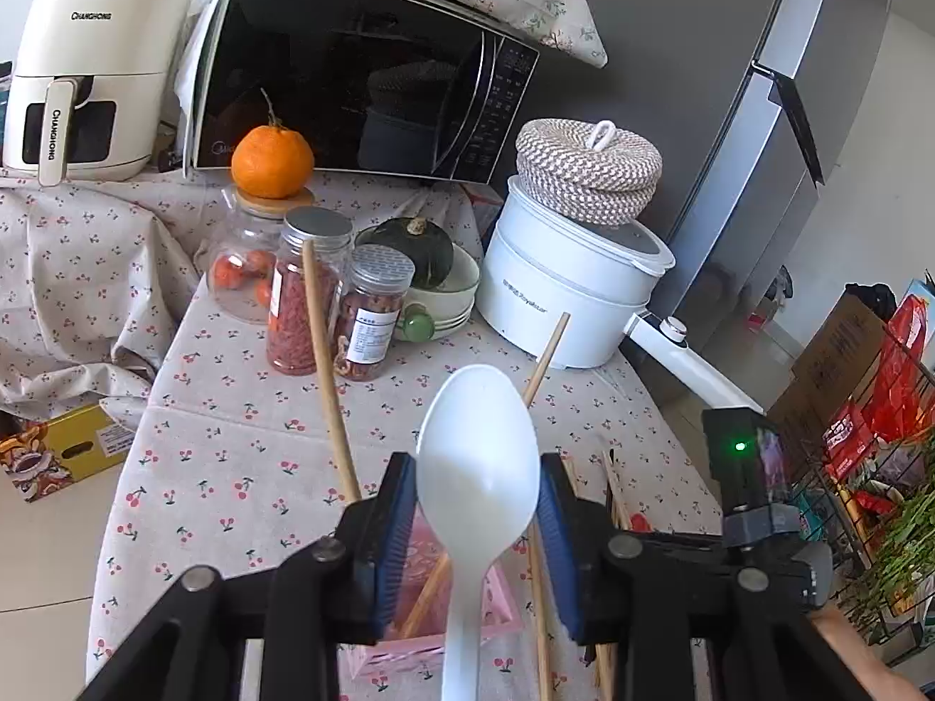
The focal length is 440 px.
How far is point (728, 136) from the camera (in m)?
0.52
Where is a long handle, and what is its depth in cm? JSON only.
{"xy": [316, 318], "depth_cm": 15.0}
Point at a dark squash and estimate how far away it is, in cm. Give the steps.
Location: (419, 238)
Endpoints: (383, 222), (448, 274)
Apparent span = sqrt((448 - 383)**2 + (274 - 222)**2) = 83 px
Actual span ~ 9.3 cm
Distance from the camera = focal length * actual span / apparent span = 440 * 9.3 / 83 = 49.3 cm
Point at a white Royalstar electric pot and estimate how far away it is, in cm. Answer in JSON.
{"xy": [546, 264], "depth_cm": 47.2}
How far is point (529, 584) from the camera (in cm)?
30.4
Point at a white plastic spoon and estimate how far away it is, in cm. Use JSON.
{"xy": [494, 505], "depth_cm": 11.9}
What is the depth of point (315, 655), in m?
0.05
